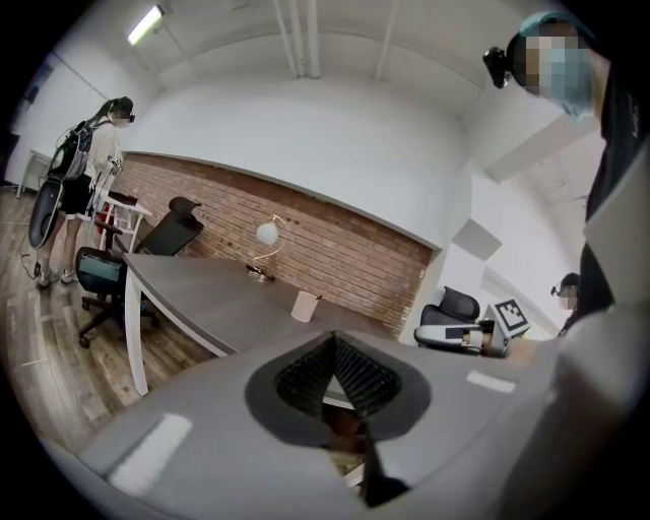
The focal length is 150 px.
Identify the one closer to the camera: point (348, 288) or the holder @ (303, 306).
holder @ (303, 306)
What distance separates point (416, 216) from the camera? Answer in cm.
97.7
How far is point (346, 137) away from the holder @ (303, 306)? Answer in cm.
123.9
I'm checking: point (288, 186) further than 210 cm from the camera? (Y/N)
N
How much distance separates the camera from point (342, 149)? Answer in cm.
100.4
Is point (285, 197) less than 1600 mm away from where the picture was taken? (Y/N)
Y
